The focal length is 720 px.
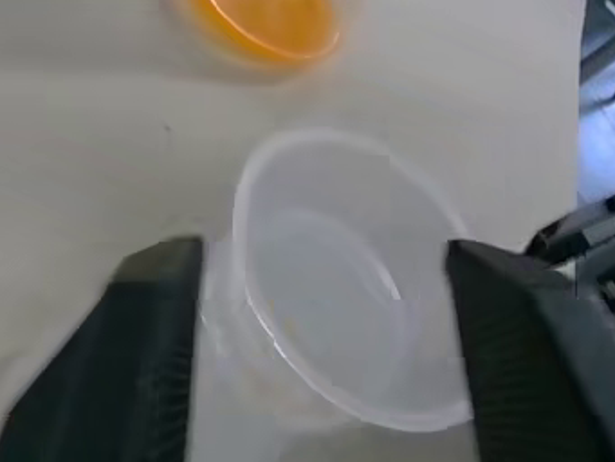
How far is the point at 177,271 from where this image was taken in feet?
0.280

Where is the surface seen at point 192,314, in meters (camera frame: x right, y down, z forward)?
(-0.014, 0.010, 0.087)

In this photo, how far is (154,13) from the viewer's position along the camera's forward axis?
34.7 centimetres

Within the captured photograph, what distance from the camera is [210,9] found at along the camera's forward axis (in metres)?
0.363

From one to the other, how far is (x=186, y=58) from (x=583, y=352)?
11.83 inches

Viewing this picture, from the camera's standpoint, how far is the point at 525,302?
8.0 centimetres

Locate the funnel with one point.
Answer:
[347, 305]

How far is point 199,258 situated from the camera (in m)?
0.096

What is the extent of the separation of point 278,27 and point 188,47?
0.191ft

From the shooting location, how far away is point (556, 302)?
7.9cm

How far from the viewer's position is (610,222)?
0.271 meters

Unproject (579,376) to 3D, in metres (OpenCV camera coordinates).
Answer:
(0.026, 0.014, 0.071)

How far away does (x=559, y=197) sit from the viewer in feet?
1.537
